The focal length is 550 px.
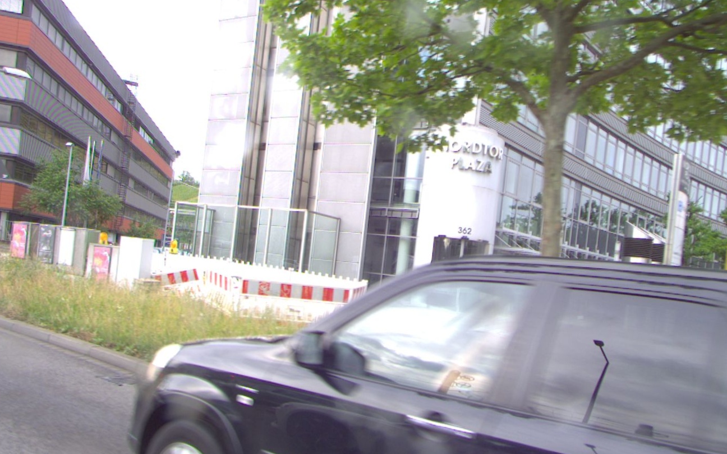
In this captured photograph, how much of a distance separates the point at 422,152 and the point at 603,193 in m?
27.6

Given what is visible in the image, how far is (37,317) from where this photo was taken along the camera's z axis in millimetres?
8726

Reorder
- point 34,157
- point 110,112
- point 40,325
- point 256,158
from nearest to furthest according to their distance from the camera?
point 40,325, point 256,158, point 34,157, point 110,112

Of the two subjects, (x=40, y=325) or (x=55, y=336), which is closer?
(x=55, y=336)

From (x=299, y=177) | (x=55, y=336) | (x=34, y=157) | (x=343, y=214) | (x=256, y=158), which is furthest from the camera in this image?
(x=34, y=157)

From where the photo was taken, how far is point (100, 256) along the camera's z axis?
13.2 meters

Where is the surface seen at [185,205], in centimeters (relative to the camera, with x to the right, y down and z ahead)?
(-767, -86, 2454)

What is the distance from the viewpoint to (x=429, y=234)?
20878 millimetres

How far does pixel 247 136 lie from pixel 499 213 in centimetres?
1199

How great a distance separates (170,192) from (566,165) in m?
48.7

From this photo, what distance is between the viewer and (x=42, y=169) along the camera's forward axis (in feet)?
146

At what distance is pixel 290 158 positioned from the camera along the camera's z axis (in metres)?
24.7

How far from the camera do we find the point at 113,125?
68780mm

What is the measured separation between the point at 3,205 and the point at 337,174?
107 feet

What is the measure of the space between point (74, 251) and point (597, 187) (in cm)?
2659

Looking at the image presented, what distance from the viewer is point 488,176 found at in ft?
67.9

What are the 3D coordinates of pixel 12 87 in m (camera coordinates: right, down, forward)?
(-26.29, -9.94, 43.88)

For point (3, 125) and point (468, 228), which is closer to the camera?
point (468, 228)

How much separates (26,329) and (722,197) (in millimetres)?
49452

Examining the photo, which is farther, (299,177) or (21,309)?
(299,177)

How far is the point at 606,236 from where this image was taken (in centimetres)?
3233

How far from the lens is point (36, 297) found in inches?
369

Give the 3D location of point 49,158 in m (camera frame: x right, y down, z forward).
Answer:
(-27.08, -5.57, 49.82)
